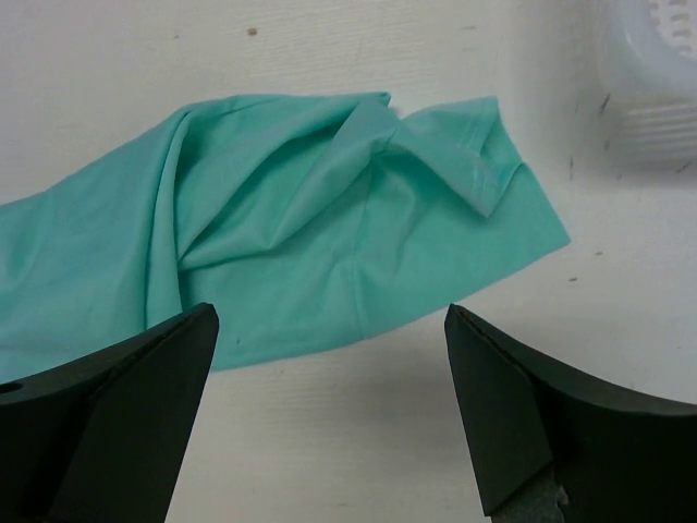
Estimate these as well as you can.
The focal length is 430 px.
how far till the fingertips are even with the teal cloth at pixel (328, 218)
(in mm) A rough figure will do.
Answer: 119 millimeters
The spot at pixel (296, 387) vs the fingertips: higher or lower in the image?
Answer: lower
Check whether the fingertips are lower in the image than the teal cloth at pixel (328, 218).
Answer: yes
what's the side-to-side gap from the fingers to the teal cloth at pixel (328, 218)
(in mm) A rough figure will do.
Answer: 8 millimeters to the left
